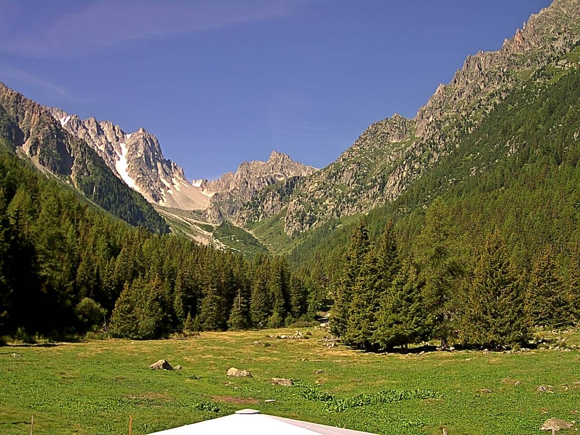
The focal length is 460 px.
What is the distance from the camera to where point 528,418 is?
21.0 metres

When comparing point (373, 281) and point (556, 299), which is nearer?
point (373, 281)

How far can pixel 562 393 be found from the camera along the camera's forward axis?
25.6 meters

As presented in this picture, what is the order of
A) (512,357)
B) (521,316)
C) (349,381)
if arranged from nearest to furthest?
1. (349,381)
2. (512,357)
3. (521,316)

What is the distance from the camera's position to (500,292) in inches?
1939

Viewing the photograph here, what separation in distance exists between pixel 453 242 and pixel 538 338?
16.8 metres

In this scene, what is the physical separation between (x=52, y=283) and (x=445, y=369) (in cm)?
5693

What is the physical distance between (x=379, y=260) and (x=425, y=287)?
8108 mm

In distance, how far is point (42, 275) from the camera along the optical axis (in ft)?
216

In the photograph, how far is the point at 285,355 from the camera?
55469mm

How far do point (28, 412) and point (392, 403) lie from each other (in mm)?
18832

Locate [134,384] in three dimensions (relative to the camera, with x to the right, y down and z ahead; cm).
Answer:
(-1038, 1111, 3059)

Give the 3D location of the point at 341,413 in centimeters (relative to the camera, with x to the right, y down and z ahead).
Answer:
(272, 1037, 2422)

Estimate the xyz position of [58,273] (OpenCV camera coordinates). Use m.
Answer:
(-37.67, 9.04, 74.69)

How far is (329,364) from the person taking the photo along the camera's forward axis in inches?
1770

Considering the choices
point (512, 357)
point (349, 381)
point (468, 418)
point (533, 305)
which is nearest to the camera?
point (468, 418)

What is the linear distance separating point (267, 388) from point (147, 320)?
52.9 meters

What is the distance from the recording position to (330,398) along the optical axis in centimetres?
2852

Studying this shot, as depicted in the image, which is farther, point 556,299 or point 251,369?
point 556,299

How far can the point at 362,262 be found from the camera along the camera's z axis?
6444cm

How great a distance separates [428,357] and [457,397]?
2065 centimetres

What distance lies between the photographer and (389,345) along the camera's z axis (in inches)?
2172

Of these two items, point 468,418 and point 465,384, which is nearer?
point 468,418
